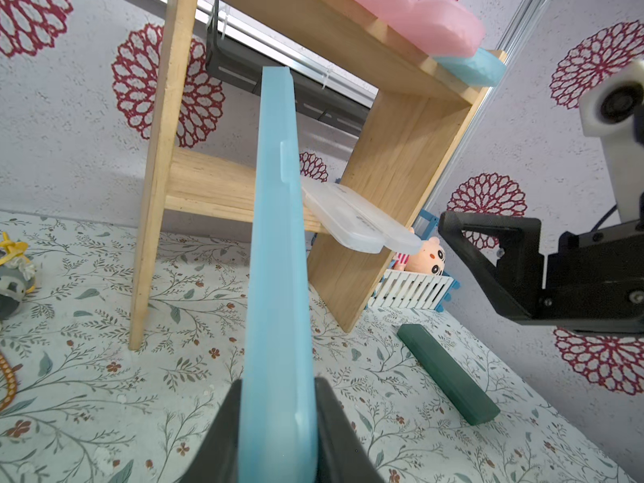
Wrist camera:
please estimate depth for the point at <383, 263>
The point at <383, 263> sits about 502 mm away.
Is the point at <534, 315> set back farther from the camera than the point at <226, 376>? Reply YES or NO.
NO
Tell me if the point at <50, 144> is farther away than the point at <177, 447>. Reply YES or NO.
YES
